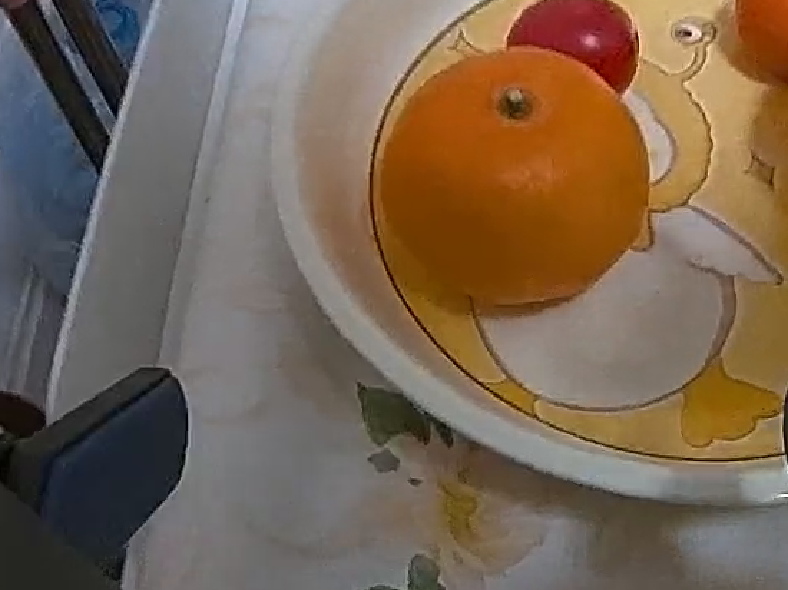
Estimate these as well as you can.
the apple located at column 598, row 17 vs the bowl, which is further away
The apple.

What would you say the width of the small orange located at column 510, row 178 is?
2.1 inches.

